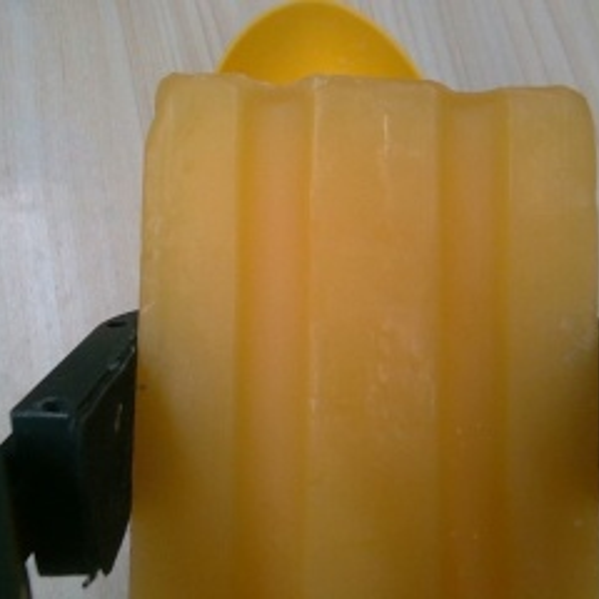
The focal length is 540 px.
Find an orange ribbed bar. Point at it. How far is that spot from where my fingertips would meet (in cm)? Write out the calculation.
Where the fingertips would meet: pixel (346, 330), depth ≈ 11.2 cm
Orange ribbed bar: pixel (368, 398), depth ≈ 7.6 cm
Ahead = object depth - fingertip depth = 7.6 - 11.2 = -3.6 cm
Right of the fingertips ≈ 0.0 cm
Down from the fingertips ≈ 0.7 cm
Total distance = √(ahead² + right² + down²) = √((-3.6)² + 0.0² + 0.7²) = 3.7 cm
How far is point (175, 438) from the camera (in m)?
0.078
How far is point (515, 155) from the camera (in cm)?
8.0
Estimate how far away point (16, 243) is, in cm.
19.8
